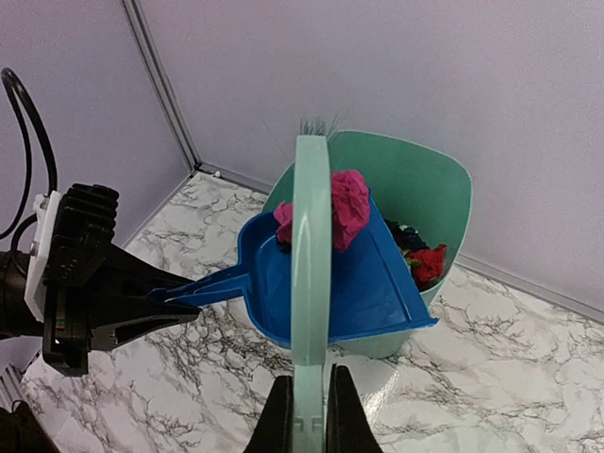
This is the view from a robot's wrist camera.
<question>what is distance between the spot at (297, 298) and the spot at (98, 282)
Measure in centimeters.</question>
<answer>15.3</answer>
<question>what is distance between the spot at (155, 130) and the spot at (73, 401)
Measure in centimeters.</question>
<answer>64.1</answer>
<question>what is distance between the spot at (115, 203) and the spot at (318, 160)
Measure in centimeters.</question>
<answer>9.3</answer>
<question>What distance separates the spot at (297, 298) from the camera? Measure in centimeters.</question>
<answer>7.7</answer>
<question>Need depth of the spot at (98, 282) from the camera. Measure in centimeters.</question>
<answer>17.1</answer>
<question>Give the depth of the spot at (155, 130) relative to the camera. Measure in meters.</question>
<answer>0.737</answer>
